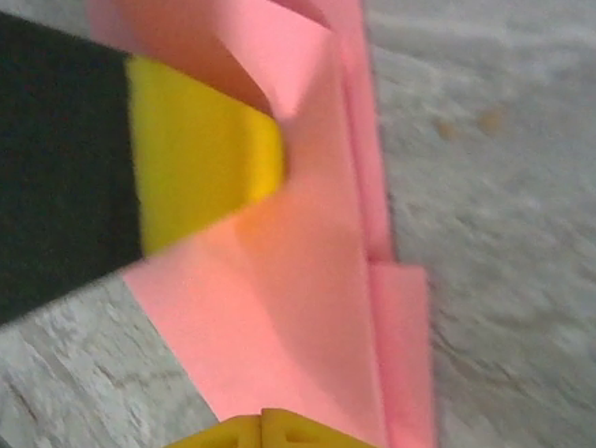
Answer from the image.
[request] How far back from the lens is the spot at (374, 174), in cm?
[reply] 10.8 centimetres
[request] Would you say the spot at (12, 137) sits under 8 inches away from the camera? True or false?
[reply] true
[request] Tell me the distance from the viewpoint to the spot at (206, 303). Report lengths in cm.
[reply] 14.2 centimetres
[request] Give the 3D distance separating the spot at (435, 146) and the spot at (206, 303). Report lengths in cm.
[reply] 7.5 centimetres
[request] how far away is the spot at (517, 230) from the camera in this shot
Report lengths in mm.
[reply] 93 millimetres
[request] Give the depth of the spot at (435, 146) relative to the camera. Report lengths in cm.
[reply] 10.0 centimetres
